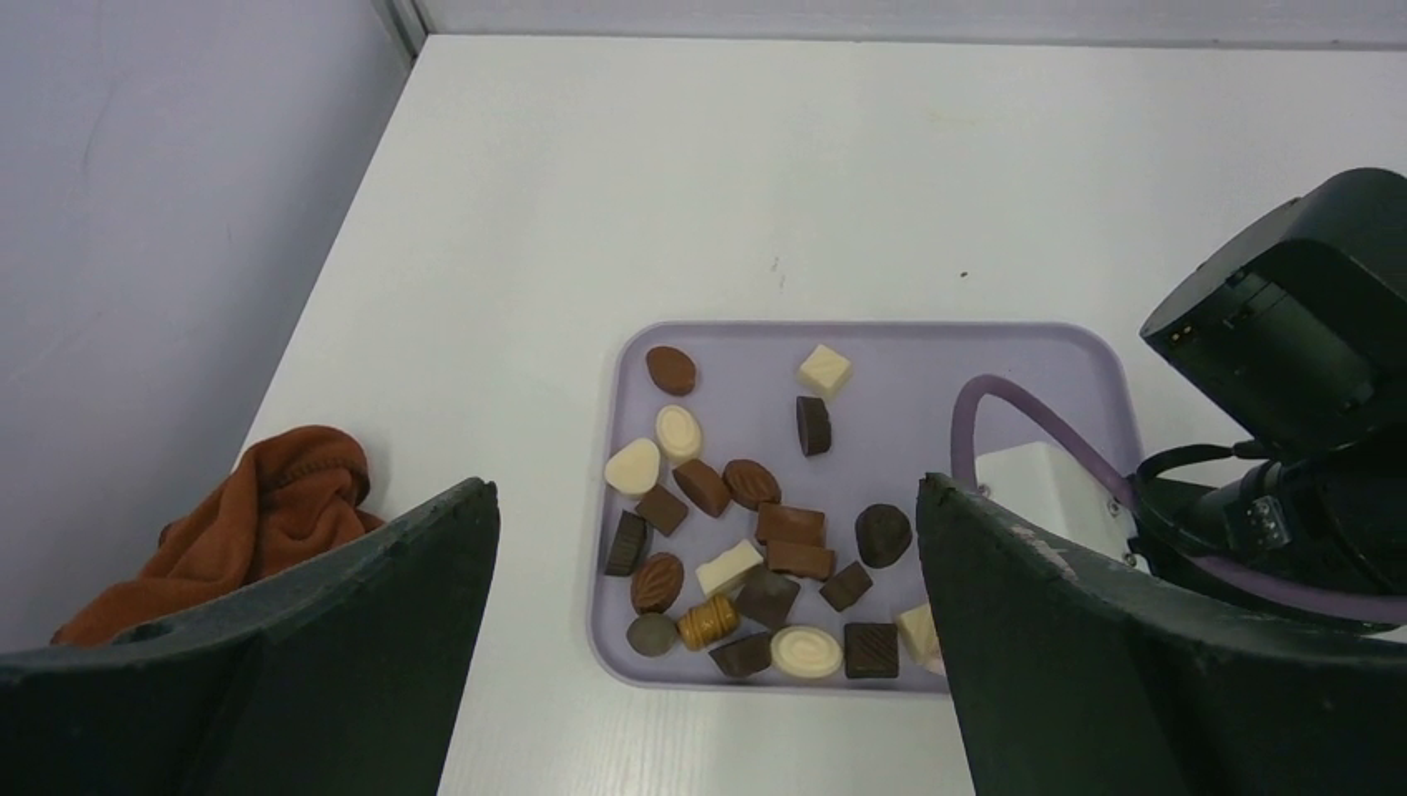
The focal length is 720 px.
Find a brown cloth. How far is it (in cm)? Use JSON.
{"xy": [276, 514], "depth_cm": 36.8}
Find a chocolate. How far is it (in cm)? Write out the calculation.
Location: (881, 523)
Edges: (883, 504), (883, 567)
Size in pixels = 567 − 504 = 63 px
Real size ≈ 3.4 cm
Distance from the camera = focal length × real size ÷ size in pixels = 720 × 3.4 ÷ 63 = 38.9 cm
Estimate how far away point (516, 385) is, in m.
0.458
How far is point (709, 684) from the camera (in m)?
0.366
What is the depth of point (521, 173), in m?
0.547
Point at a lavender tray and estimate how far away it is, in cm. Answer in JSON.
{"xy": [916, 360], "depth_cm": 44.5}
